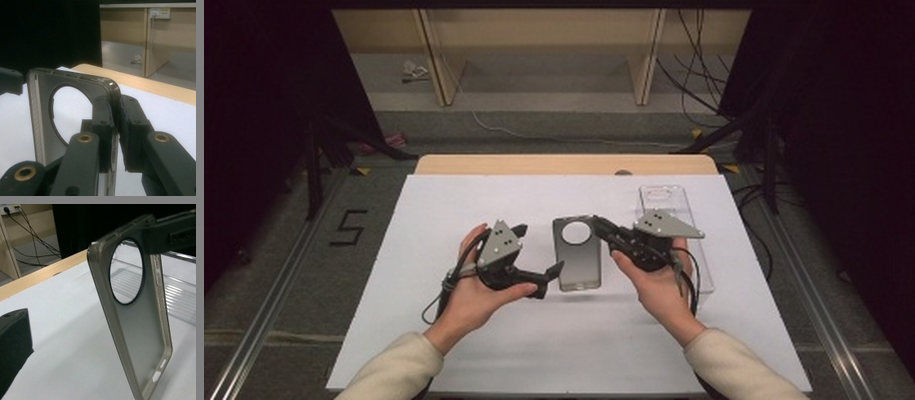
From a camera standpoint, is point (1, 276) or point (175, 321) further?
point (1, 276)

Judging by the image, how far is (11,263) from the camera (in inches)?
62.41

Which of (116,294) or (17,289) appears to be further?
(17,289)

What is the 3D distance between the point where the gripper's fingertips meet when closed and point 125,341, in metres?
0.039

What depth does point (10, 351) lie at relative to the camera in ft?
0.240

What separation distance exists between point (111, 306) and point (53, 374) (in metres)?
0.162

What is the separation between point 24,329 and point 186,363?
9.42 inches

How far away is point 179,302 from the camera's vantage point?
1.106 feet

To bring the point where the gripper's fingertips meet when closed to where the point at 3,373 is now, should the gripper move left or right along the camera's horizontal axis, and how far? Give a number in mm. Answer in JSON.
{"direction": "left", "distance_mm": 48}

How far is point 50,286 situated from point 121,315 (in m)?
0.302

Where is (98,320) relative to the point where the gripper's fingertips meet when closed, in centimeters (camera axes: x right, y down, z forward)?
(-1.0, 2.5, 20.5)

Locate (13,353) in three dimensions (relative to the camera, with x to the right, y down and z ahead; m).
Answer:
(-0.036, 0.022, 0.076)

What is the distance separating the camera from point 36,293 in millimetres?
392

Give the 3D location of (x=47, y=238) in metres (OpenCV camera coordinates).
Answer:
(-0.486, -0.615, 1.724)

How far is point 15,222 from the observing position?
1446 mm

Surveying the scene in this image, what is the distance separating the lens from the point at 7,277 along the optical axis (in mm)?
1793

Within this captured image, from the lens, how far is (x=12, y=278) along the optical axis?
175.5cm

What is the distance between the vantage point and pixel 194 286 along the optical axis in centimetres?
25.9

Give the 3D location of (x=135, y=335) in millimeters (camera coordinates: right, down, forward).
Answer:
(34, 31, 160)

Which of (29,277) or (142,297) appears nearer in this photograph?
(142,297)

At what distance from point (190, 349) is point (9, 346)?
0.266 metres

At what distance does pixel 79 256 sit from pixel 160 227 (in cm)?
45.4

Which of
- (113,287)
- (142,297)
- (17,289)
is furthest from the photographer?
(17,289)

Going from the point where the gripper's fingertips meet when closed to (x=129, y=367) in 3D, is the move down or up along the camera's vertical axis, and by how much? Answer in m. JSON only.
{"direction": "down", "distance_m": 0.048}

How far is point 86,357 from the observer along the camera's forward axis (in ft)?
0.851

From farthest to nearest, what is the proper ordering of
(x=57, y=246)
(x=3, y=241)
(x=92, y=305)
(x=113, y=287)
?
(x=57, y=246)
(x=3, y=241)
(x=113, y=287)
(x=92, y=305)

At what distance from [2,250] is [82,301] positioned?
1439 millimetres
